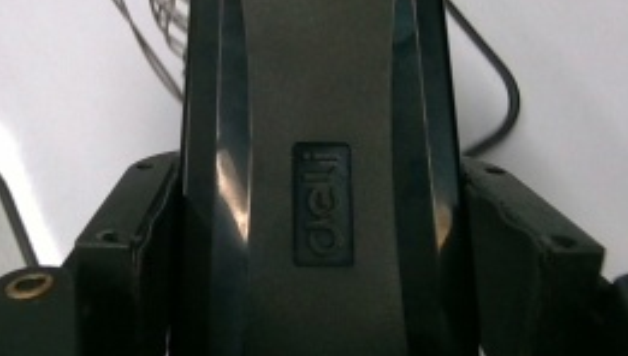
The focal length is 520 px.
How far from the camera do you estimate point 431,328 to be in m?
0.079

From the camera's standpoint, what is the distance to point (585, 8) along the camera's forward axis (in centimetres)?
19.1

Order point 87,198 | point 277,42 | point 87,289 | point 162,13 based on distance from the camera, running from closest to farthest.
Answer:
point 87,289 → point 277,42 → point 87,198 → point 162,13

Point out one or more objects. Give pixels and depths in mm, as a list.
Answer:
- black eraser [316, 162]: 80 mm

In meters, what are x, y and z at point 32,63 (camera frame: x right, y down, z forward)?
(-0.098, -0.040, 0.171)

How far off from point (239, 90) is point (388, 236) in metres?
0.032

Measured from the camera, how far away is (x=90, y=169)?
161 millimetres

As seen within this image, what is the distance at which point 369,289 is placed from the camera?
7.8 centimetres

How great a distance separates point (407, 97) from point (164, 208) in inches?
1.61

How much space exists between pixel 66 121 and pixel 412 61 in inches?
5.00

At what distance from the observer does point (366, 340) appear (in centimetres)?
7.7

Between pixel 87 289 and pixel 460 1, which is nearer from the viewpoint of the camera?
pixel 87 289

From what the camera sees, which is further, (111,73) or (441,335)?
(111,73)

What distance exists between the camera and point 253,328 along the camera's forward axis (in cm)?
7.6

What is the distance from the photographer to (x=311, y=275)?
3.06 inches

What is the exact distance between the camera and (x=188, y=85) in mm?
82

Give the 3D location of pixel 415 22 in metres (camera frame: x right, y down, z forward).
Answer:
(0.016, -0.025, 0.086)

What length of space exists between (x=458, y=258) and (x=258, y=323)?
1.22 inches
